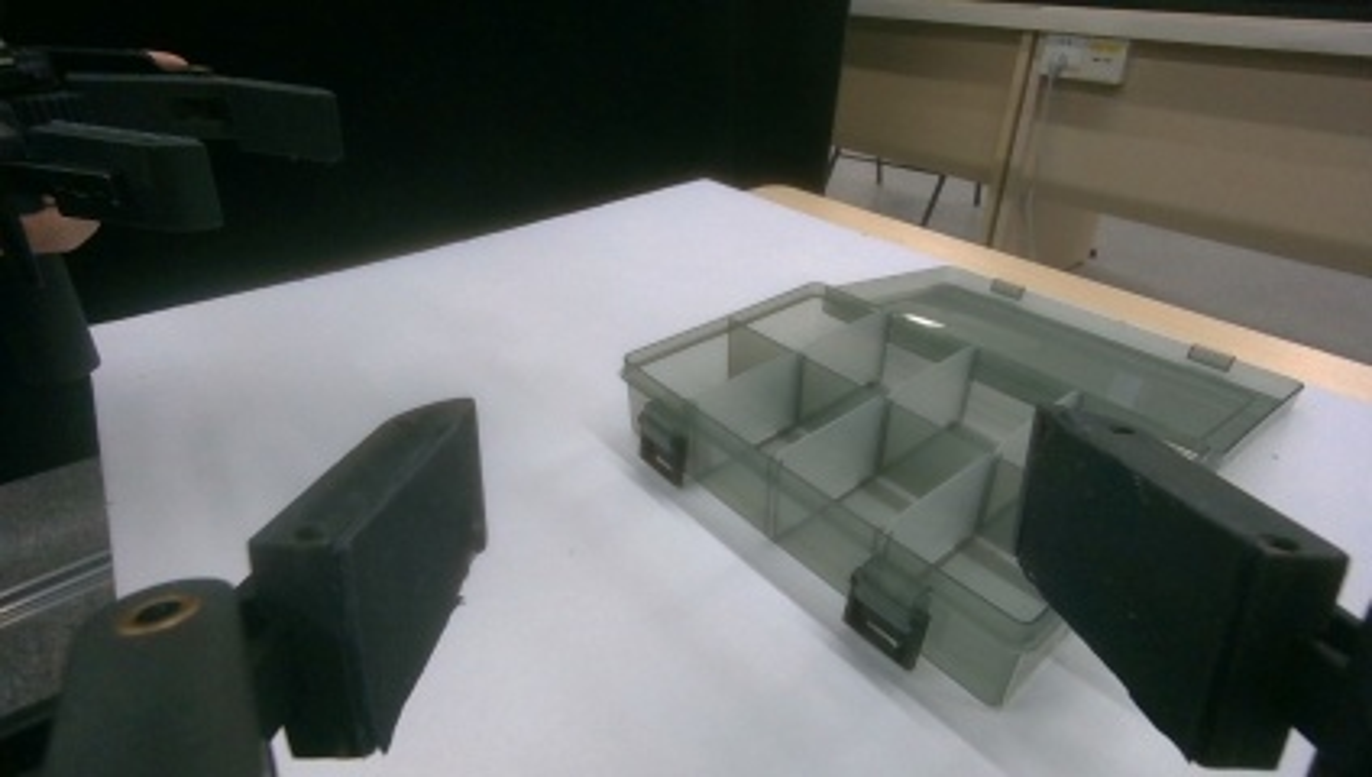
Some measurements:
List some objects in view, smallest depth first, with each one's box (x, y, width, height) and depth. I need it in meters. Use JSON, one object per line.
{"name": "clear plastic compartment box", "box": [621, 269, 680, 437], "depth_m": 0.288}
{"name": "white power strip", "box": [1039, 32, 90, 52], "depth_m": 1.416}

